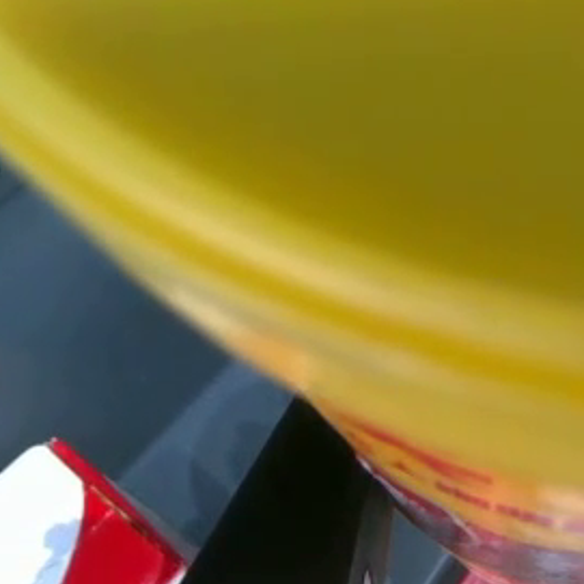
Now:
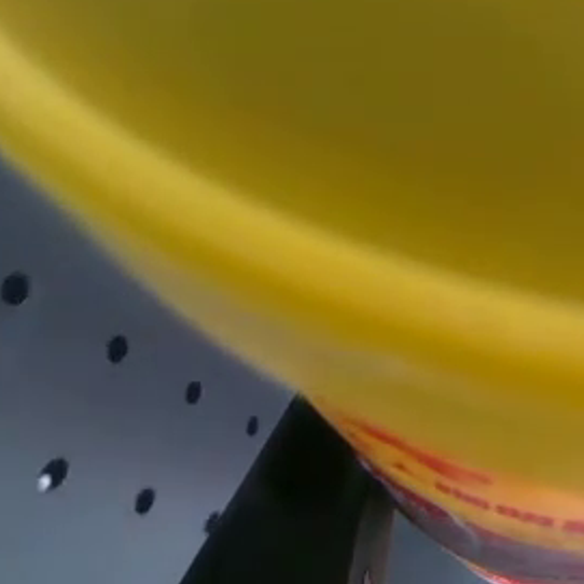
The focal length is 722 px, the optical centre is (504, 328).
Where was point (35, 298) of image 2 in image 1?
out of view
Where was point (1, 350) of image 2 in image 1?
out of view
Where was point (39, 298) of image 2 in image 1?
out of view
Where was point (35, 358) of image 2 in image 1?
out of view
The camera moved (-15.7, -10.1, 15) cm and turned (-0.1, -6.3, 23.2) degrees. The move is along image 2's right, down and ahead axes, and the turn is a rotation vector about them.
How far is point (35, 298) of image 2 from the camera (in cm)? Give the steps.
Same point in image 1: out of view, so can't triangulate
Depth by eye ≈ 11.9 cm
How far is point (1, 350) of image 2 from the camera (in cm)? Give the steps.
Same point in image 1: out of view, so can't triangulate
Depth by eye ≈ 11.4 cm
